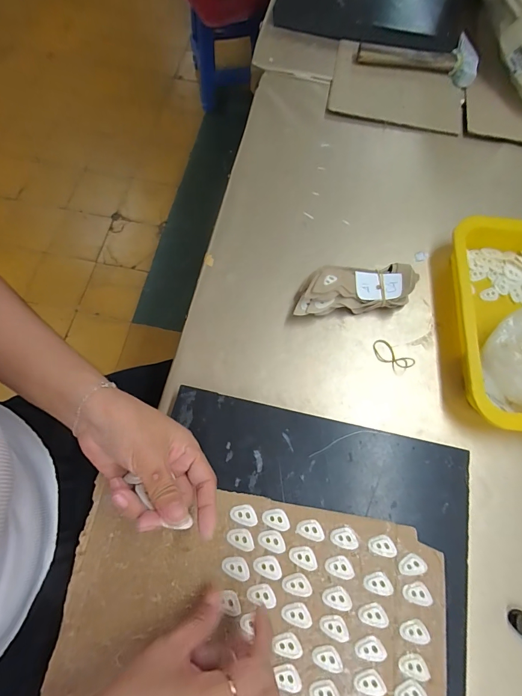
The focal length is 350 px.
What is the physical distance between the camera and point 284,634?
11.55 inches

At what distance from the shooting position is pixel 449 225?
476mm

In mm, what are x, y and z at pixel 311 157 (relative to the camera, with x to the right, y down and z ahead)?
(73, -274, 501)

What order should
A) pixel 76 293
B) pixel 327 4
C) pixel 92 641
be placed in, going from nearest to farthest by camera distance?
pixel 92 641
pixel 327 4
pixel 76 293

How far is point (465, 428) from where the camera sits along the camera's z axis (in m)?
0.38

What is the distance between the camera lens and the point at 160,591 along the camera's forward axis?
11.94 inches

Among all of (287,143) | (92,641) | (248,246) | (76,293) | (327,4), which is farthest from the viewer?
(76,293)

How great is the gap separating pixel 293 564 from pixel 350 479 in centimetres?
9.2

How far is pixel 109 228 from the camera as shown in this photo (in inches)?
51.25

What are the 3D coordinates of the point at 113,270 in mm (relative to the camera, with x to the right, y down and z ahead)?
(-530, -280, 1254)

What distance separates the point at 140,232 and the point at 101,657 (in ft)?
4.13

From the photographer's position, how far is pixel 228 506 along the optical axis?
32.7 cm

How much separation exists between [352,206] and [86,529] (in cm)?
48.7

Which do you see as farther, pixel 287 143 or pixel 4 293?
pixel 287 143

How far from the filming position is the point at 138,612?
297 mm

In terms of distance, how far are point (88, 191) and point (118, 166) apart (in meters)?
0.18

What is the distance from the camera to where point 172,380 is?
38.8 centimetres

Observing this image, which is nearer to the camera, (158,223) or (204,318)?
(204,318)

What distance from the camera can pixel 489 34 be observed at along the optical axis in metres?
0.55

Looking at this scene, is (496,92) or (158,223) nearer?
(496,92)

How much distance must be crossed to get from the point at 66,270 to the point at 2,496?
120.5cm

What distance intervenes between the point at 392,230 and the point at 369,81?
0.28 metres

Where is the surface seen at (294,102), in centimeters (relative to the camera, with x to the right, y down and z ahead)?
(5.1, -37.6, 53.5)
